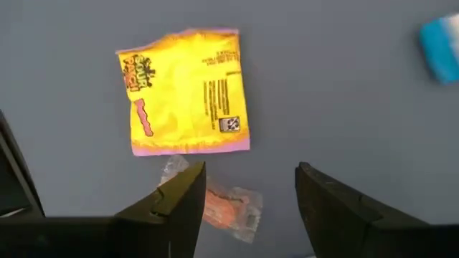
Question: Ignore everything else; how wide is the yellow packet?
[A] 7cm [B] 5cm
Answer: A

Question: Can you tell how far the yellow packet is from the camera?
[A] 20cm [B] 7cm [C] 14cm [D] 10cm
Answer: C

